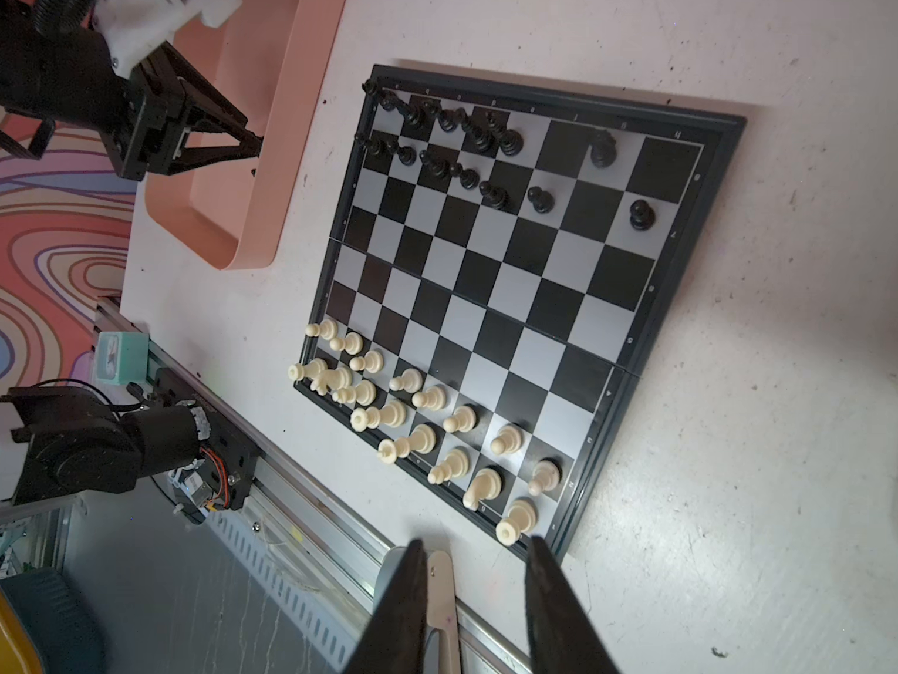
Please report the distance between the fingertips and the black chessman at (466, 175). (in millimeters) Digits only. 211
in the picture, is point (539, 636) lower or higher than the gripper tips lower
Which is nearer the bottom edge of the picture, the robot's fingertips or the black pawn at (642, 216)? the robot's fingertips
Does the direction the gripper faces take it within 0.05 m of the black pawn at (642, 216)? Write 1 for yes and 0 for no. 0
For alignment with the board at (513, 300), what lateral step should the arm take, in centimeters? right by 2.8
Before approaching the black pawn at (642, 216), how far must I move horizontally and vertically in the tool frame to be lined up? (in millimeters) right by 90, up by 47
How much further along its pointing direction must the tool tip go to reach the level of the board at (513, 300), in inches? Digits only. 6.4
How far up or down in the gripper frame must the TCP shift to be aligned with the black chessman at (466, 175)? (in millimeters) up by 59
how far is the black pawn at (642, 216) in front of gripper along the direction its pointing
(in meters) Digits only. 0.143
